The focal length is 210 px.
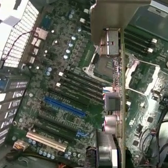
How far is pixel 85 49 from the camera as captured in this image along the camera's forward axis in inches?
16.76

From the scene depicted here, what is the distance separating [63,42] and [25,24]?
9.9cm

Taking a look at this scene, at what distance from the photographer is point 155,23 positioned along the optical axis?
0.348 m

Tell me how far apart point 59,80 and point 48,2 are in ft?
0.482

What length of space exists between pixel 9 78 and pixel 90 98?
16.5 cm

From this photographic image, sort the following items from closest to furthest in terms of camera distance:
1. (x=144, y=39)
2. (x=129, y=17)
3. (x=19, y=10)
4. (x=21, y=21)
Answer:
(x=129, y=17) → (x=19, y=10) → (x=21, y=21) → (x=144, y=39)

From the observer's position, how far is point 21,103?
0.438 metres

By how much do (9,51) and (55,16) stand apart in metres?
0.153

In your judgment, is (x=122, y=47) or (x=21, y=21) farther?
(x=21, y=21)

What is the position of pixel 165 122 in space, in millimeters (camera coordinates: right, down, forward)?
(176, 83, 428)

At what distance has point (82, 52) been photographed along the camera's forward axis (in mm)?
425

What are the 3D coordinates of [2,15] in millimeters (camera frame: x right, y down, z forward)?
(-172, -145, 456)

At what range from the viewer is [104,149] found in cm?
12.0

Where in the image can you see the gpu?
(120, 96)

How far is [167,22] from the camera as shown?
313mm

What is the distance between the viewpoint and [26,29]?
36.5cm

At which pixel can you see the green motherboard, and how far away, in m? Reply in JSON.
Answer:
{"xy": [62, 70], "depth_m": 0.430}

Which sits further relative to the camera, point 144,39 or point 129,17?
point 144,39

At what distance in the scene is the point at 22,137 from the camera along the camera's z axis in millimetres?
439
